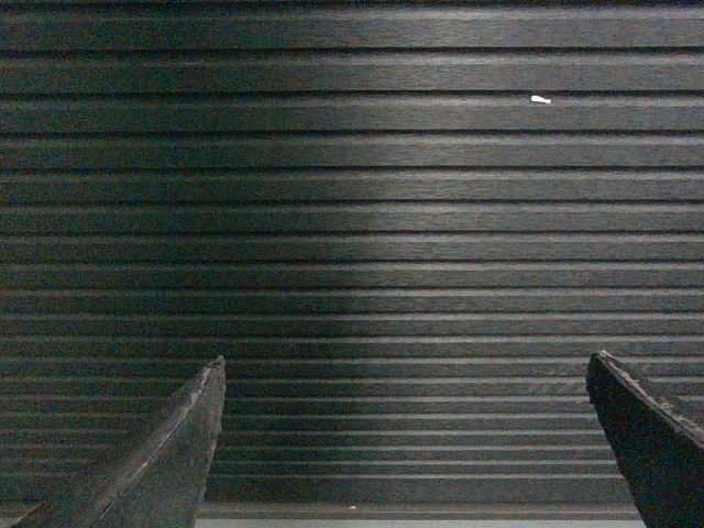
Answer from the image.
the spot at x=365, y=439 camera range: 407 millimetres.
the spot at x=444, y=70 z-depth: 252 millimetres.
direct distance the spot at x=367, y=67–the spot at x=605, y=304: 243 millimetres.
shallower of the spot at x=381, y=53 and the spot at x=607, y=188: The spot at x=381, y=53.
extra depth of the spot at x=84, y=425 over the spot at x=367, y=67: 139 millimetres.
